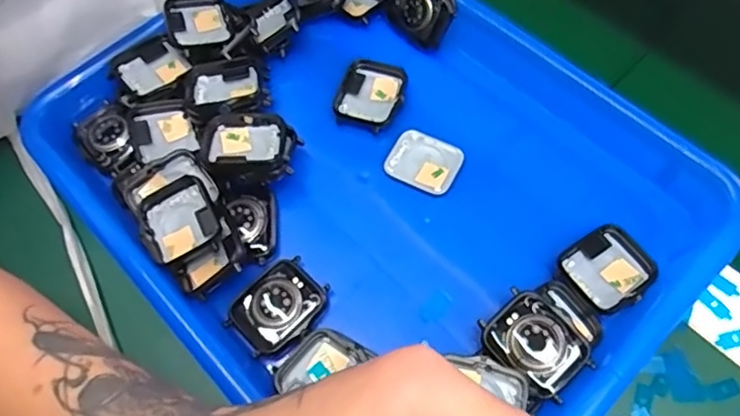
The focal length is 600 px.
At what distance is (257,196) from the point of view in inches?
13.13

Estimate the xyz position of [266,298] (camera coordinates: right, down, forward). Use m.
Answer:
(-0.051, 0.045, 0.302)

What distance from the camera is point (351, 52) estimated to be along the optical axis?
36.9cm

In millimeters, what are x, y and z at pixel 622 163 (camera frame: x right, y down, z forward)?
(135, -24, 317)

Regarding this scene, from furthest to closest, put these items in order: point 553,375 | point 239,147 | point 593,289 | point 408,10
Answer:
point 408,10 > point 239,147 > point 593,289 > point 553,375

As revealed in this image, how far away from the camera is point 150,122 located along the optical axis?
34.9 cm

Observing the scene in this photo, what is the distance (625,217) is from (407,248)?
0.115 m

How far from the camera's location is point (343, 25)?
1.251 ft

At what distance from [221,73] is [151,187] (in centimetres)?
7.9

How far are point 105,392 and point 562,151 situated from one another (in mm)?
250

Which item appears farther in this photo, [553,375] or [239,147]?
[239,147]

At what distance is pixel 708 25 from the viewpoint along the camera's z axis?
0.971 metres

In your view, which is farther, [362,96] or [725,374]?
[362,96]

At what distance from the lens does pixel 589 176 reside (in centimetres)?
32.1

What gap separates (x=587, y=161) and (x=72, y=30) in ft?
0.994

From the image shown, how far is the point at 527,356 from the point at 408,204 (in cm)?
10.3

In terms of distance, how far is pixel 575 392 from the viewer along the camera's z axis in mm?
265

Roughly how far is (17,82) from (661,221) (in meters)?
0.362

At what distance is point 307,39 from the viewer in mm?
384

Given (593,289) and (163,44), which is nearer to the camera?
(593,289)

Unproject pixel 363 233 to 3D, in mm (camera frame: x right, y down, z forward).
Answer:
(-3, 14, 325)

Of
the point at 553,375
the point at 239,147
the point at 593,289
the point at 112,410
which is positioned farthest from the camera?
the point at 239,147

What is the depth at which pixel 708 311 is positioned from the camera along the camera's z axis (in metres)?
0.297
